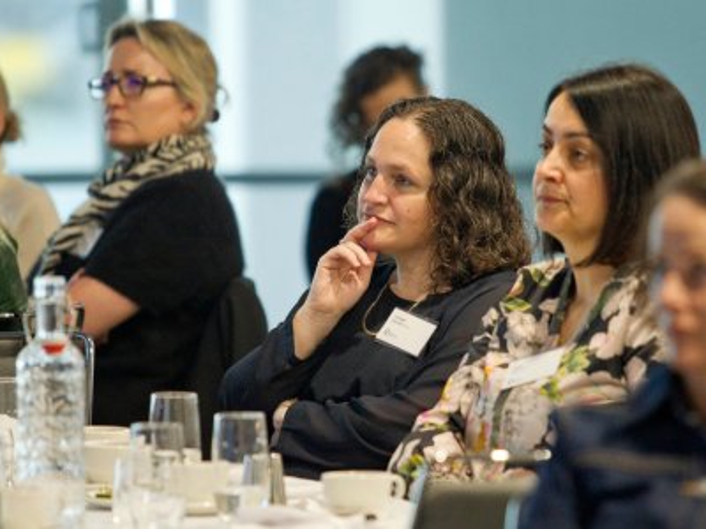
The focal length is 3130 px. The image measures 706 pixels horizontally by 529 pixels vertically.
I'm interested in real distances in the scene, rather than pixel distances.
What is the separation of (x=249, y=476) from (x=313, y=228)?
675cm

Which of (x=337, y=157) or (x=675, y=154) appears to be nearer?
(x=675, y=154)

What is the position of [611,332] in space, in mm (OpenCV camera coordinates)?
(396, 104, 4784)

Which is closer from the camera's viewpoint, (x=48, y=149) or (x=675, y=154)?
(x=675, y=154)

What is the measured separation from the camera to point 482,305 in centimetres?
594

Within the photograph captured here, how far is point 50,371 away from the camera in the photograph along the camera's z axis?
4661 millimetres

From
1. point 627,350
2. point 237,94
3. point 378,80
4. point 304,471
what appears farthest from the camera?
point 237,94

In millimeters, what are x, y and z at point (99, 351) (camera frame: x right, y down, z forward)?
(-679, 234, 8403)

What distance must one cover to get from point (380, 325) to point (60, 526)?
200 cm

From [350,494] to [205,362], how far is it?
3.56 meters

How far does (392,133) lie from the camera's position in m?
6.19

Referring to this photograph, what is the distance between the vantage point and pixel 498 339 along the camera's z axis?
17.2 feet

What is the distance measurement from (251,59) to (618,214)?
28.0 ft

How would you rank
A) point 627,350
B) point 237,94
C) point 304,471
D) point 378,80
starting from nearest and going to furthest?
1. point 627,350
2. point 304,471
3. point 378,80
4. point 237,94

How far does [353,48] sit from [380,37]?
133mm

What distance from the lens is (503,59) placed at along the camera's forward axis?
13.7 metres

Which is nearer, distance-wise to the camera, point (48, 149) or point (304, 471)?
point (304, 471)

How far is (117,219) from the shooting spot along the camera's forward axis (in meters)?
8.55

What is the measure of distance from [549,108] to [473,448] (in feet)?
1.93

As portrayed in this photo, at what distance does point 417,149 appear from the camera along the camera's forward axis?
615cm

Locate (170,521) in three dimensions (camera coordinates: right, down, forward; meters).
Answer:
(-0.23, 0.33, 4.01)

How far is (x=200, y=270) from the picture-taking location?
8297 millimetres

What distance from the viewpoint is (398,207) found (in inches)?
241
